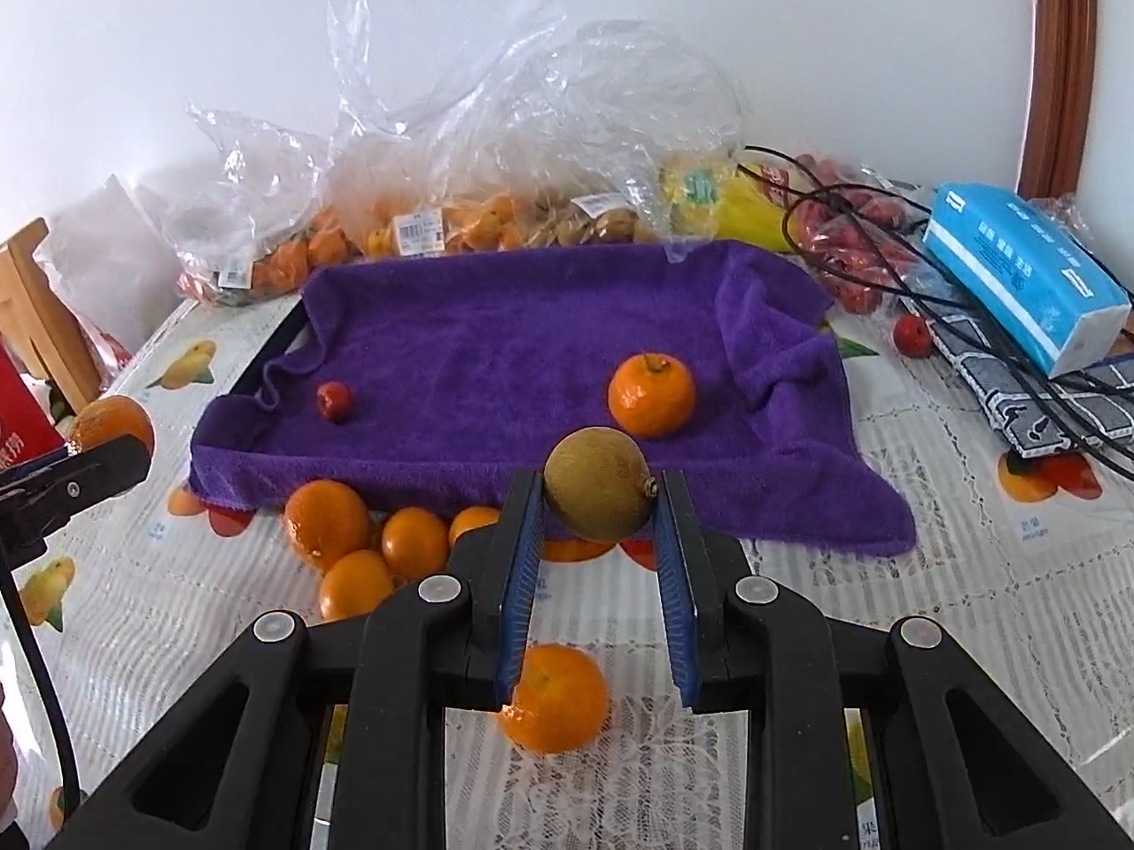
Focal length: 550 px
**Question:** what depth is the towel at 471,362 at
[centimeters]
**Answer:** 34.4

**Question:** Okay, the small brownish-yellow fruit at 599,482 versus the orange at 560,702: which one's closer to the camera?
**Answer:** small brownish-yellow fruit

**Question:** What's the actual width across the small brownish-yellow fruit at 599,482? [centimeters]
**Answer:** 2.2

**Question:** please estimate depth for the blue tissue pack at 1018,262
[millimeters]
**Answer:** 274

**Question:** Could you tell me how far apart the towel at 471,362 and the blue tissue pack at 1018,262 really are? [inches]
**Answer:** 14.4

